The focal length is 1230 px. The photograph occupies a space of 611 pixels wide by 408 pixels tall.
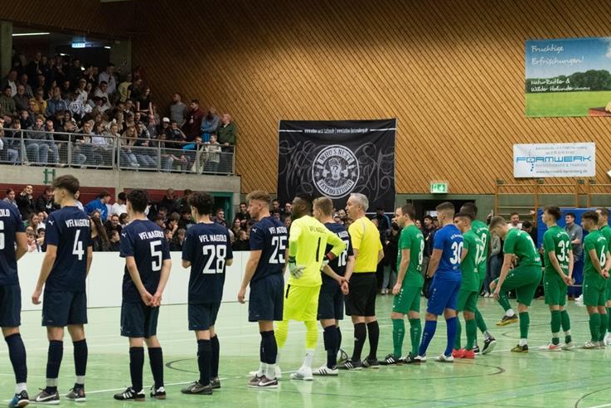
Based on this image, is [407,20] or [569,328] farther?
[407,20]

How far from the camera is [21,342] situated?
11.1 m

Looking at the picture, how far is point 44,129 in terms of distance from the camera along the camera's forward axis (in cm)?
3175

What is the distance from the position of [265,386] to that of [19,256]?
126 inches

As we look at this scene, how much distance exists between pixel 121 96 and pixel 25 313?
46.5 ft

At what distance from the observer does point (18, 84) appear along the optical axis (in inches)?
1328

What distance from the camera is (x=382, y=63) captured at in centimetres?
3679

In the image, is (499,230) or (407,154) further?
(407,154)

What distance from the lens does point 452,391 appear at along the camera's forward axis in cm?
1301

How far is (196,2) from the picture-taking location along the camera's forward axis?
129 feet

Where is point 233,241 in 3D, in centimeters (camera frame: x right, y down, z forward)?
(-181, 95, 3098)

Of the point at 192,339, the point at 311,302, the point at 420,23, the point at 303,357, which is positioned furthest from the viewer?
the point at 420,23

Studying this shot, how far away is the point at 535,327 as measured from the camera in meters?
22.8

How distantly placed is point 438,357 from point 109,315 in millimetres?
9735

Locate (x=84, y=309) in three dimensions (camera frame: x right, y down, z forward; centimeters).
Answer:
(-212, 101, 1181)

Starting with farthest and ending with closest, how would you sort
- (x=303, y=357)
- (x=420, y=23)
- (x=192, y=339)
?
(x=420, y=23) → (x=192, y=339) → (x=303, y=357)

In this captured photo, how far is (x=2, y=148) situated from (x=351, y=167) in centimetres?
1125

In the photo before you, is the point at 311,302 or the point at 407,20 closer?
the point at 311,302

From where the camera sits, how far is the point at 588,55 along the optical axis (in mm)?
34097

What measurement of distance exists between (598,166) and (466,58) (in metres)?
4.94

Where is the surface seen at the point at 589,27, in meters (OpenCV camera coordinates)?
(7.87, -4.88, 34.20)

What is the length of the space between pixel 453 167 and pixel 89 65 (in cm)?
1250

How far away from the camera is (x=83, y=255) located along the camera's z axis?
11.8 m
